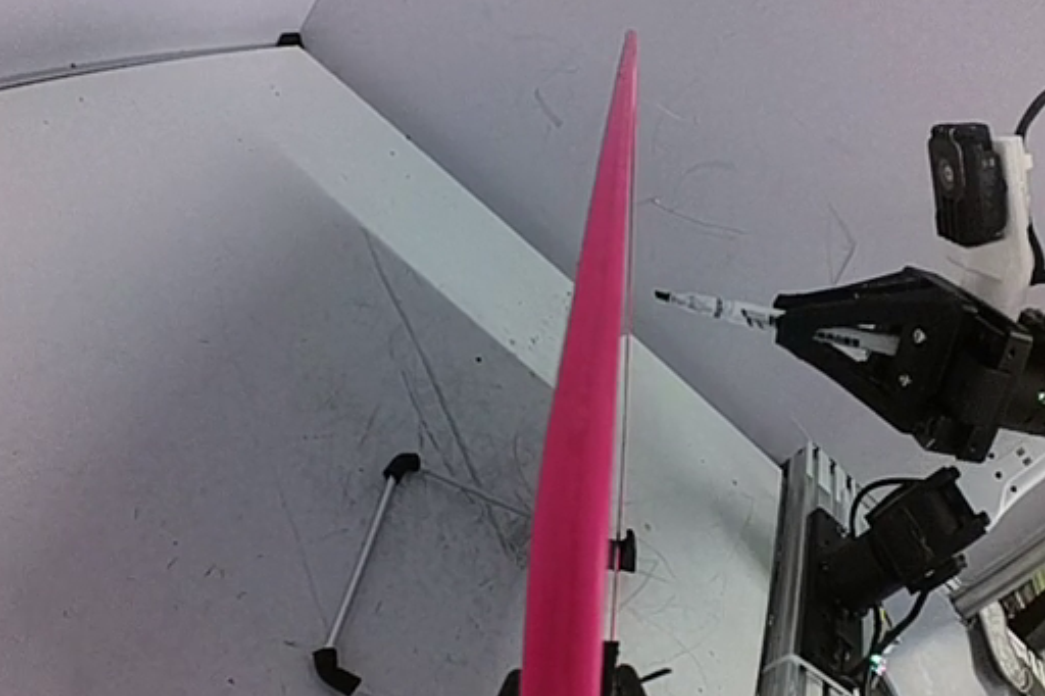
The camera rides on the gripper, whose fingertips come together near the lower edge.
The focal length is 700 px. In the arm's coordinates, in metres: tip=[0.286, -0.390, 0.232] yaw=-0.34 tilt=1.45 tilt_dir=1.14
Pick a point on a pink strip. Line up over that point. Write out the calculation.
Pink strip: pixel (576, 482)
Going straight down, the gripper lands: below the image
Gap right in the image ~ -0.030 m
Gap up in the image ~ -0.006 m (measured parallel to the ground, though from here the point appears above the landing spot)
Image right, in the arm's axes = (cos(yaw), sin(yaw)) = (cos(-0.34), sin(-0.34)) = (0.943, -0.333)
Image up, in the arm's axes = (-sin(yaw), cos(yaw)) = (0.333, 0.943)
Move = gap right * image right + gap up * image up = -0.030 * (0.943, -0.333) + (-0.006) * (0.333, 0.943) = (-0.030, 0.004) m
New position = tip + move = (0.286, -0.390) + (-0.030, 0.004) = (0.256, -0.386) m
Length of the move = sqrt((-0.030)**2 + 0.004**2) = 0.030 m
Lined up already (within 0.02 m)? 0.030 >= 0.02, so no
